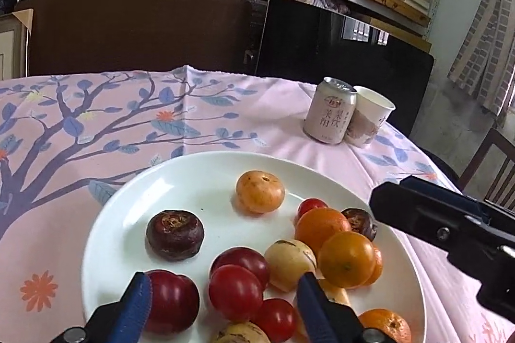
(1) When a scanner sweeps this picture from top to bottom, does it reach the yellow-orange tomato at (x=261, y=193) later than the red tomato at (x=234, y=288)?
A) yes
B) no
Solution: B
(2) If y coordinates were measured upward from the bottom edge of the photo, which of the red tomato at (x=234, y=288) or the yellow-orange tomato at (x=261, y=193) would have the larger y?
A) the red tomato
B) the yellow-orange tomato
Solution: B
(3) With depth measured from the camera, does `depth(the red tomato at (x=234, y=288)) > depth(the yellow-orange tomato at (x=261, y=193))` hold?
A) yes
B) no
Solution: B
